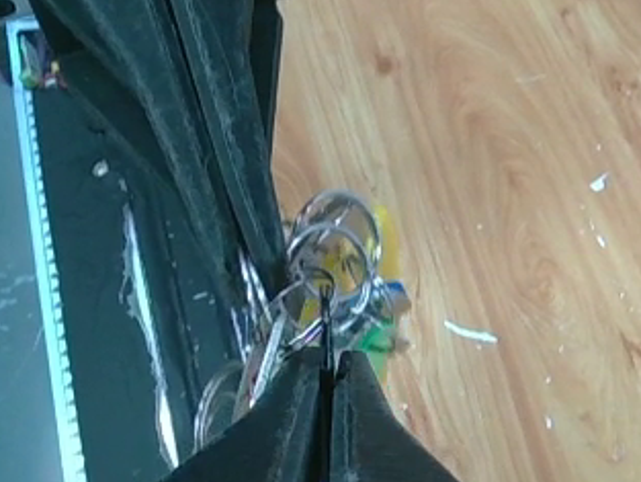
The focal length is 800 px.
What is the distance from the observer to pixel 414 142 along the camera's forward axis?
0.551m

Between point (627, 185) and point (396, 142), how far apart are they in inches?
6.24

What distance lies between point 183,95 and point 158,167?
34 millimetres

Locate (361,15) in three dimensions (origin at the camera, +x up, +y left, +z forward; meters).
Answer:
(0.168, -0.031, 0.601)

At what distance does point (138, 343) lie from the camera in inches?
19.93

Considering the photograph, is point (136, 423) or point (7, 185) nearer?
point (136, 423)

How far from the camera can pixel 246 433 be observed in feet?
0.330

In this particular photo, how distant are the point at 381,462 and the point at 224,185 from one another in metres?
0.064

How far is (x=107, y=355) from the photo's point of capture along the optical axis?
1.656 feet

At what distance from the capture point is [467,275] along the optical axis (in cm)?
50.6

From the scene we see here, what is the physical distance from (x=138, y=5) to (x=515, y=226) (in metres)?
0.419

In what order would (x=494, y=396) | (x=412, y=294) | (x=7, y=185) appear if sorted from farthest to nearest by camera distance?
(x=7, y=185) → (x=412, y=294) → (x=494, y=396)

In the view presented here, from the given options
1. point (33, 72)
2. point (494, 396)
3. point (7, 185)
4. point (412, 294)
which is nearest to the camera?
point (494, 396)

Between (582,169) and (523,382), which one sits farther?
(582,169)

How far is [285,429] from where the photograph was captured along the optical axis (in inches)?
4.01

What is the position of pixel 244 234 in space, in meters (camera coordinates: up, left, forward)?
(0.001, 0.013, 0.140)

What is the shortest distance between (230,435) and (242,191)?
49 mm

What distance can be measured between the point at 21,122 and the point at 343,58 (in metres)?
0.236

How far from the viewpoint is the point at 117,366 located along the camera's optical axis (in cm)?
50.1

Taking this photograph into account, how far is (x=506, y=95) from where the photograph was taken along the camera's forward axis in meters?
0.561

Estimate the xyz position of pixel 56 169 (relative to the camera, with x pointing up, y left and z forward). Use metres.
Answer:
(0.049, 0.182, 0.563)

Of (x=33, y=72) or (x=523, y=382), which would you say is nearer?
(x=523, y=382)

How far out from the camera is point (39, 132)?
579mm
